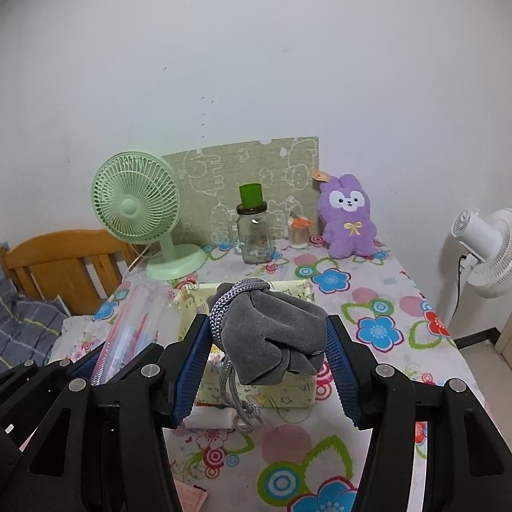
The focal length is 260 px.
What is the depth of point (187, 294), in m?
0.379
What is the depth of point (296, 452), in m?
0.228
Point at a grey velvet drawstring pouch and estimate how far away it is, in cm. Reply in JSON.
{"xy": [272, 334], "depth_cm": 9.5}
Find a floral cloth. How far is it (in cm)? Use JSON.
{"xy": [302, 462], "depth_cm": 21.5}
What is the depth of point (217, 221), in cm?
73.2
